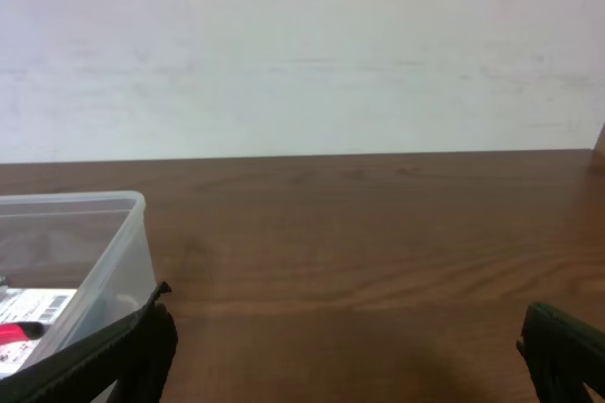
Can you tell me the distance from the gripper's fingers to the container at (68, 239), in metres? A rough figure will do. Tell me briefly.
0.32 m in a straight line.
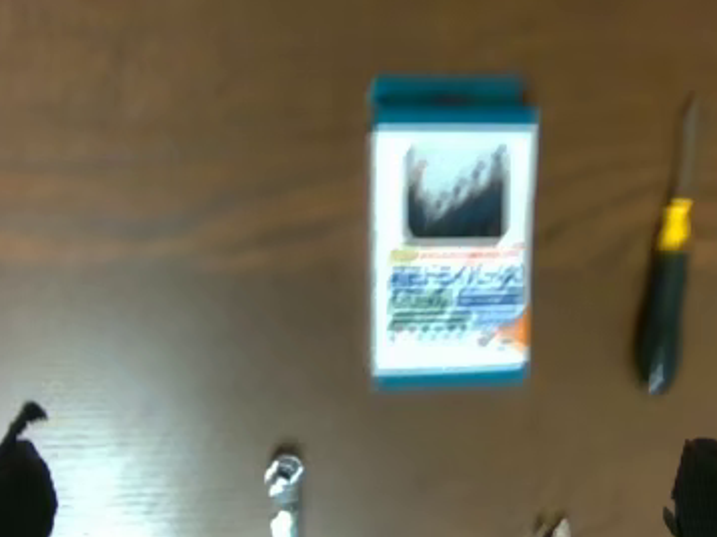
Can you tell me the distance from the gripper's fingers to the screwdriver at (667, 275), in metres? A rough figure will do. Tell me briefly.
0.29 m in a straight line.
